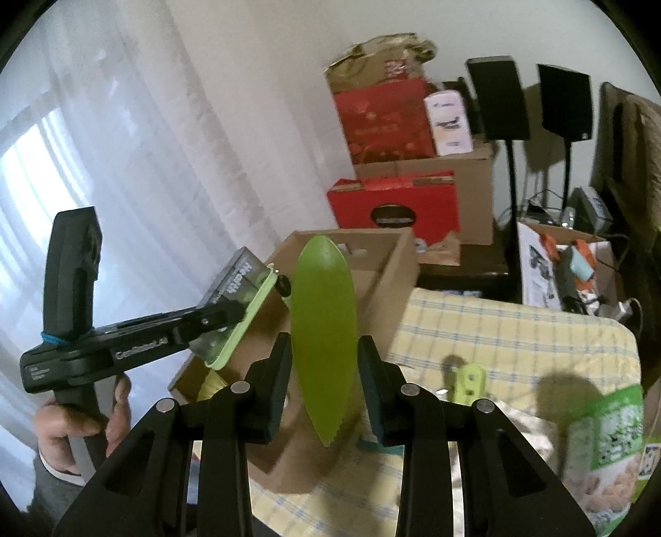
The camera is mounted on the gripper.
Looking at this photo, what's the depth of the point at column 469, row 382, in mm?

Somewhere near 219 millimeters.

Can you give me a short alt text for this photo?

A black gripper holds a flat green leaf-shaped object in a room cluttered with boxes and bags, while a hand grips another device at the left.

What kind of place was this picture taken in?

It is a cluttered indoor room with sheer white curtains along one side.

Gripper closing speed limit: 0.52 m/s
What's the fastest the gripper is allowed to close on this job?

0.52 m/s

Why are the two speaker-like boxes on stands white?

They're black, not white.

